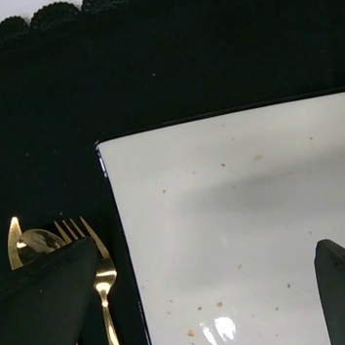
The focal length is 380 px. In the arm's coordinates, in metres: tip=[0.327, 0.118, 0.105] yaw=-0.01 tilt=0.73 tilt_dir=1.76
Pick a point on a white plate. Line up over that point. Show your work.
White plate: pixel (289, 212)
Where the gripper would land: (232, 212)
Error right in the image ≈ 0.032 m
Error up in the image ≈ 0.000 m
Image right, in the arm's axes = (cos(yaw), sin(yaw)) = (cos(-0.01), sin(-0.01)) = (1.000, -0.010)
Image up, in the arm's axes = (-sin(yaw), cos(yaw)) = (0.010, 1.000)
Move = error right × image right + error up × image up = 0.032 × (1.000, -0.010) + 0.000 × (0.010, 1.000) = (0.032, 0.000) m
New position = tip + move = (0.327, 0.118) + (0.032, 0.000) = (0.359, 0.118) m
Distance to move = √(0.032² + 0.000²) = 0.032 m
Lined up to begin with (within 0.02 m)? 0.032 ≥ 0.02, so no
